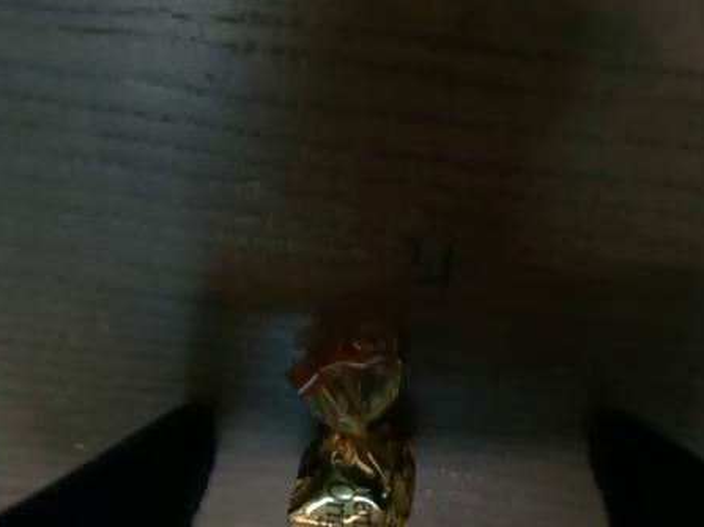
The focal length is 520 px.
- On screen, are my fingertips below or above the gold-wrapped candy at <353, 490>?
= above
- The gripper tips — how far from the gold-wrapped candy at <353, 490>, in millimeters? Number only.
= 22
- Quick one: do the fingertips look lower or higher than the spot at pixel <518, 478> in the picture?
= higher
